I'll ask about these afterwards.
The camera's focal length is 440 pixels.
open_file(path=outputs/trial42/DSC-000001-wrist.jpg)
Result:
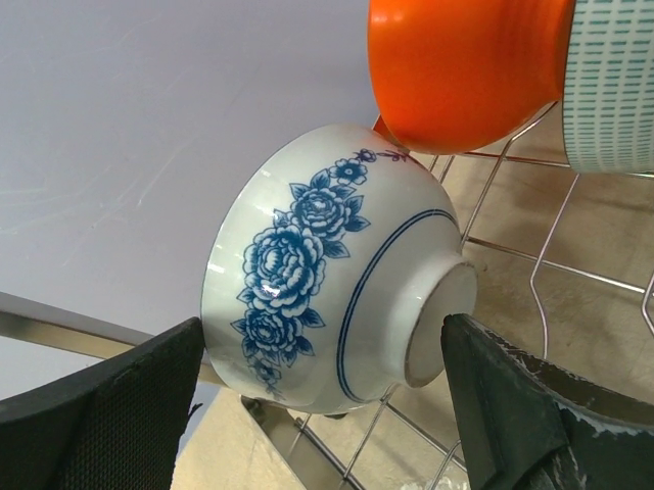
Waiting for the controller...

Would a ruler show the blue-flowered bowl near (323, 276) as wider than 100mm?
No.
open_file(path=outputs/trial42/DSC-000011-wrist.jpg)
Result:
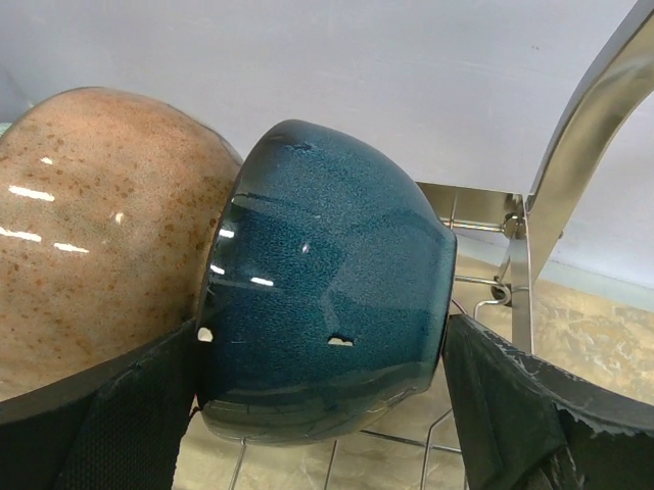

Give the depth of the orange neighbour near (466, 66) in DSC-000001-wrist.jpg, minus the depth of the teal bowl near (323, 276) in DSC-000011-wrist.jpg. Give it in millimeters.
37mm.
